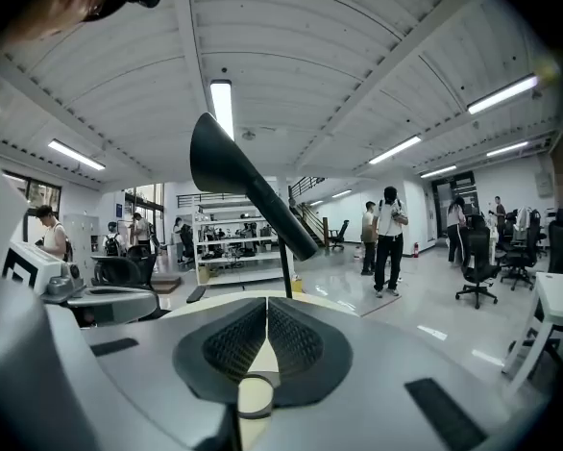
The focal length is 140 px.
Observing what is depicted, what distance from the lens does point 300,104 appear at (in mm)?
1814

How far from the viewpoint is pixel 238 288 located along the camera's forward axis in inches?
109.05

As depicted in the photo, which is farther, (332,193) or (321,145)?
(332,193)

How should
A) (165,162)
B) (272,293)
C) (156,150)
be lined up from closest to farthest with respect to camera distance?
(272,293) → (156,150) → (165,162)

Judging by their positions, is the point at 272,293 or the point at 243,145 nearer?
the point at 272,293

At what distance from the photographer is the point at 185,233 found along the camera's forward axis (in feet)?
12.663

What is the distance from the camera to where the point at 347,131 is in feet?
8.246

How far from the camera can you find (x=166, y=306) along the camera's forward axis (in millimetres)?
1916

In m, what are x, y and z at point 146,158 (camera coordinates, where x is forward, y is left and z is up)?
(2.257, 2.904, 1.497)

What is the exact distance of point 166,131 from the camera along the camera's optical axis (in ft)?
5.785

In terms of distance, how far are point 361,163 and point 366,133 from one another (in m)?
1.678

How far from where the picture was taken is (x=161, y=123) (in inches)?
61.69

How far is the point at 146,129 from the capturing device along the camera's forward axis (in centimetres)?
153.1

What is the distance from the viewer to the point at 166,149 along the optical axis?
2233 mm

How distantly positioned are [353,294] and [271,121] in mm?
3251

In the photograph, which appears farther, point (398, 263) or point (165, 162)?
point (165, 162)

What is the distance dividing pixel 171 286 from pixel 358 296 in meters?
3.803

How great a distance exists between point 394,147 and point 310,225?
4105 mm

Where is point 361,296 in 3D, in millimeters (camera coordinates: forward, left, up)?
(2188, -1366, -1182)

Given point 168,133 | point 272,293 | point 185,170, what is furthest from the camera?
point 185,170

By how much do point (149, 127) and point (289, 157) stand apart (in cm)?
302.2

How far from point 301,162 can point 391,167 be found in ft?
10.063

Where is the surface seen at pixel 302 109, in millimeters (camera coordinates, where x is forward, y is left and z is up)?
(1920, -353, 1791)
